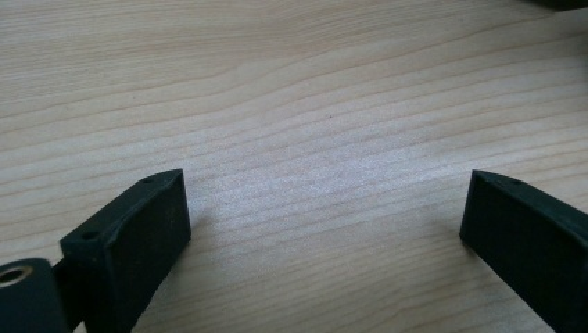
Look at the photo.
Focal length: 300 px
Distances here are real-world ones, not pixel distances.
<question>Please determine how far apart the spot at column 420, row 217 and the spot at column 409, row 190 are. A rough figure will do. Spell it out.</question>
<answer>One centimetre</answer>
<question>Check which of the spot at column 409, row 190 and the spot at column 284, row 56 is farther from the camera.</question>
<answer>The spot at column 284, row 56</answer>
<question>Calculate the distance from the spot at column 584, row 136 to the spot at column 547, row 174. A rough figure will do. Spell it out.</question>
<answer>Three centimetres</answer>
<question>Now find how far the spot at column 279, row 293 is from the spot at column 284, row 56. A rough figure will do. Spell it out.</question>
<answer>Eleven centimetres</answer>
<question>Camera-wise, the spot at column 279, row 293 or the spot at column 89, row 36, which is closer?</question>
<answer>The spot at column 279, row 293</answer>
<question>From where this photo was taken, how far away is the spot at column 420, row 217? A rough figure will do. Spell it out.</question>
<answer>Eleven centimetres</answer>
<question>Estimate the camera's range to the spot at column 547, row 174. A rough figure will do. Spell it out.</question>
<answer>Twelve centimetres</answer>
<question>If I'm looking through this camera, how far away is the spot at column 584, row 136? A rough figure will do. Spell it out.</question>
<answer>Thirteen centimetres</answer>
